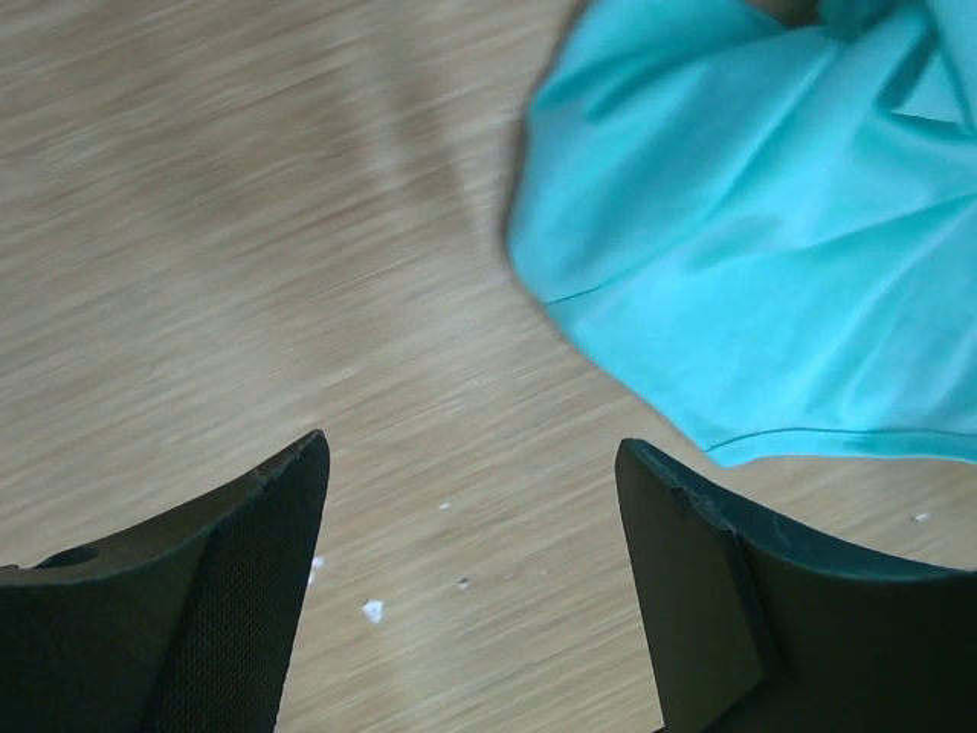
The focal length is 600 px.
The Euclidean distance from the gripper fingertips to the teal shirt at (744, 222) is 13 centimeters.
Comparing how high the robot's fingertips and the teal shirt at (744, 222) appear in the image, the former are lower.
